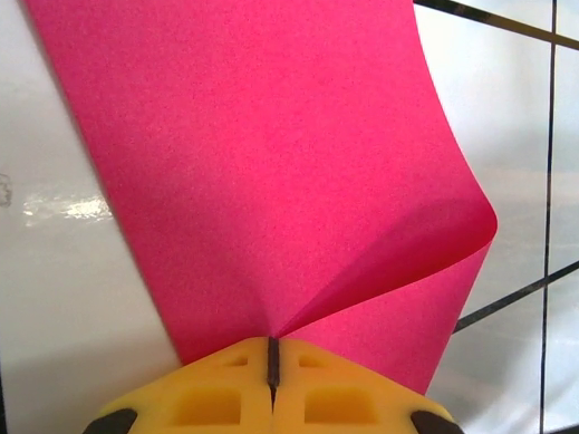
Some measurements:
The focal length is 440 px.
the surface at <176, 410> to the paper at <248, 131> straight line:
2.0 inches
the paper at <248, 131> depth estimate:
3.4 inches
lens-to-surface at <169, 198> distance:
3.1 inches
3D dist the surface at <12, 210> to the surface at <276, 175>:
1.9 inches
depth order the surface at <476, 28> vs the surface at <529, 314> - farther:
the surface at <529, 314>
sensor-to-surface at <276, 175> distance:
3.7 inches
